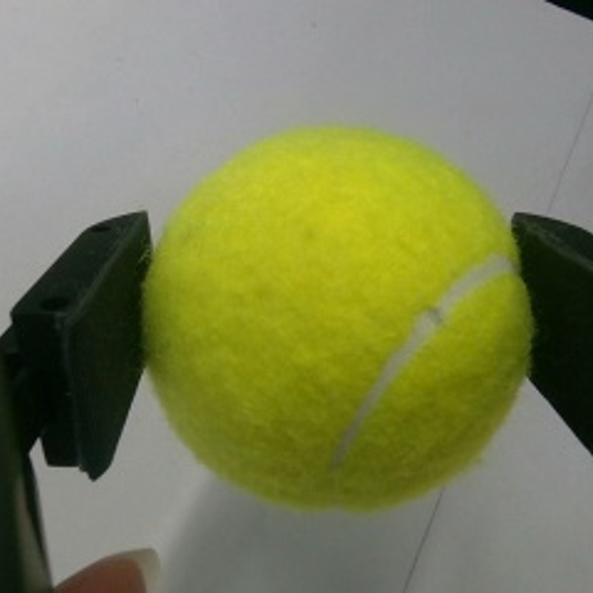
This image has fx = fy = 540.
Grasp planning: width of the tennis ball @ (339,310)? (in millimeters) 67
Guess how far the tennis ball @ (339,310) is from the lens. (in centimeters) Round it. 8
